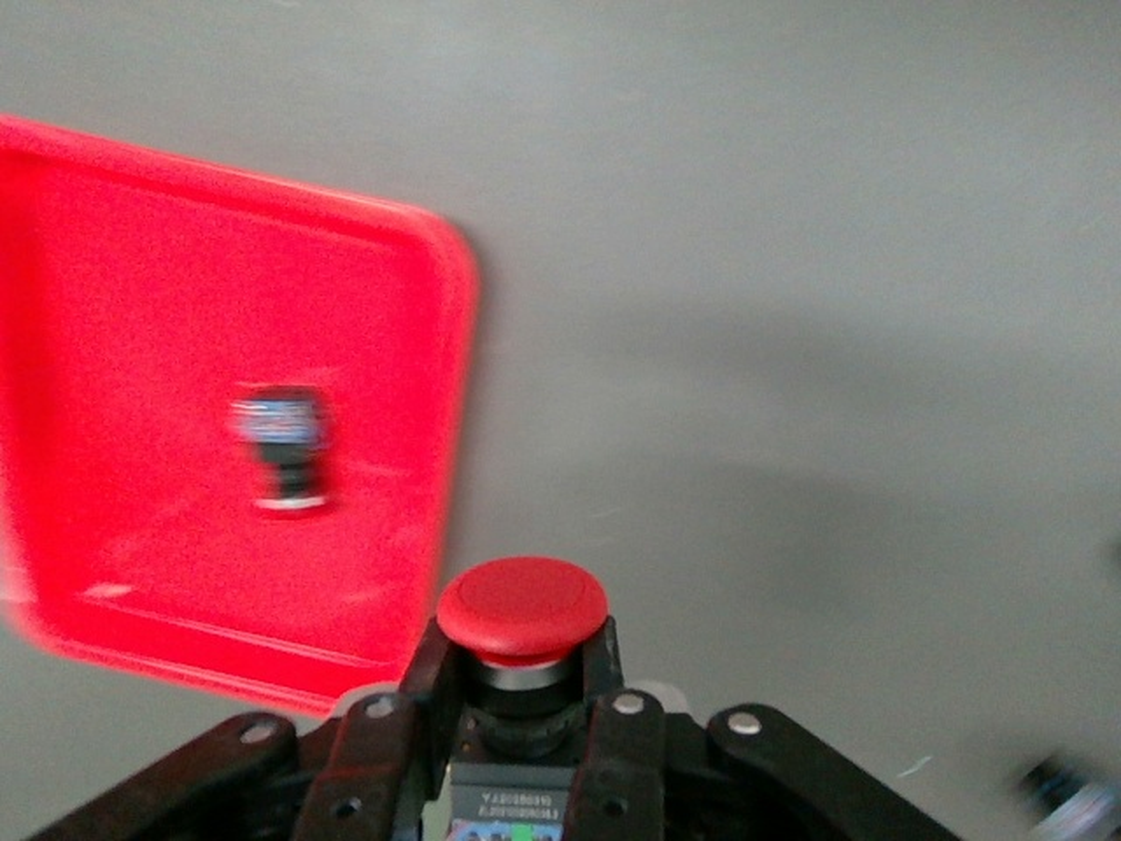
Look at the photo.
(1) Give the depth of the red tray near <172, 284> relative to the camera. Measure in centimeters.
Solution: 37.0 cm.
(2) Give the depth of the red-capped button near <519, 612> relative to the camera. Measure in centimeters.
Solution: 15.3 cm.
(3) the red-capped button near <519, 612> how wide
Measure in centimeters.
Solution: 3.9 cm.
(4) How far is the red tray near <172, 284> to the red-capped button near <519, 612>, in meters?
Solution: 0.321 m.
